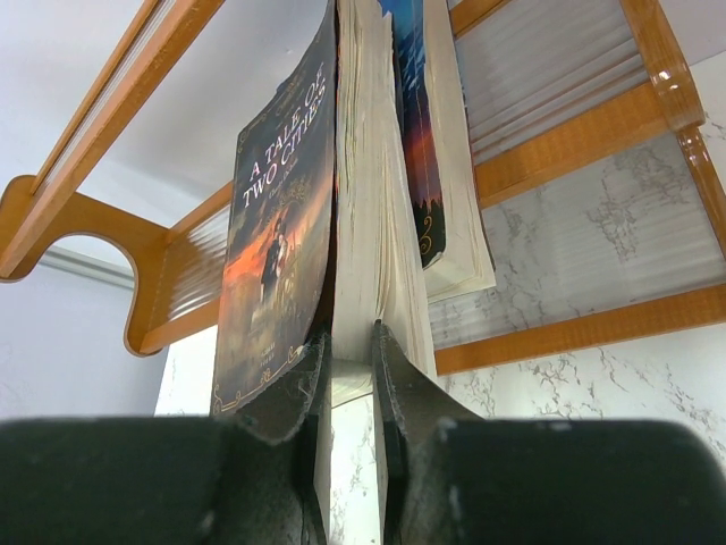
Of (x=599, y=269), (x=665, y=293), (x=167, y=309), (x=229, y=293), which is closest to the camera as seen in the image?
(x=229, y=293)

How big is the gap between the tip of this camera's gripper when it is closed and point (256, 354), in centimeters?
7.1

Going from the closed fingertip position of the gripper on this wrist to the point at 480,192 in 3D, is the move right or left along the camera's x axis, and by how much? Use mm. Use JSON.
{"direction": "right", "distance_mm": 60}

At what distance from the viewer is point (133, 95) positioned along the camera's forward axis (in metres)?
0.206

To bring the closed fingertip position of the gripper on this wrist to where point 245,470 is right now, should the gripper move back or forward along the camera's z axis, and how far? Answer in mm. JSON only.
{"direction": "back", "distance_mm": 107}

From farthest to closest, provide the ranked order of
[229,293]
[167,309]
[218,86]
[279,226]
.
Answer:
1. [167,309]
2. [218,86]
3. [229,293]
4. [279,226]

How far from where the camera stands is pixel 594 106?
0.187 meters

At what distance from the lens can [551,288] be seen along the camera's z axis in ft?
1.107

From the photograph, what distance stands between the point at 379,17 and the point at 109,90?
0.185 m

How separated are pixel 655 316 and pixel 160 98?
42.4 centimetres

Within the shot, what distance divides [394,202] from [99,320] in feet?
2.518

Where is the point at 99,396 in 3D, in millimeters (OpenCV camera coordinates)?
(-439, 207, 739)

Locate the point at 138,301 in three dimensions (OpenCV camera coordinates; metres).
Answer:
(-0.237, 0.030, 0.472)

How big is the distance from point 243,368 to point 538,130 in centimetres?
17.8

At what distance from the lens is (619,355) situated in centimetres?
29.1

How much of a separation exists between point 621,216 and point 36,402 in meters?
0.812

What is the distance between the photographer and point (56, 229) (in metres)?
0.431

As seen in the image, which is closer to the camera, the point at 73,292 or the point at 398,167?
the point at 398,167

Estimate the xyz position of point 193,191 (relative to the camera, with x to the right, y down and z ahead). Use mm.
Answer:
(-204, -101, 541)

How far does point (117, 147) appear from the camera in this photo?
46.6 cm

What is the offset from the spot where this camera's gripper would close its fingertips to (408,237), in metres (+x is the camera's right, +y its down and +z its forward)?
(0.019, -0.034, 0.012)

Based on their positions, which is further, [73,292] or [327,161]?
[73,292]

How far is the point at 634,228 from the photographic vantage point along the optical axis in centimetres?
30.8

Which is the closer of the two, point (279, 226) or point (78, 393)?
point (279, 226)

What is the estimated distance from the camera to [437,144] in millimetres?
205

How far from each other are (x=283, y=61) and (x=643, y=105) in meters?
0.280

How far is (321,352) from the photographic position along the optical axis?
116 mm
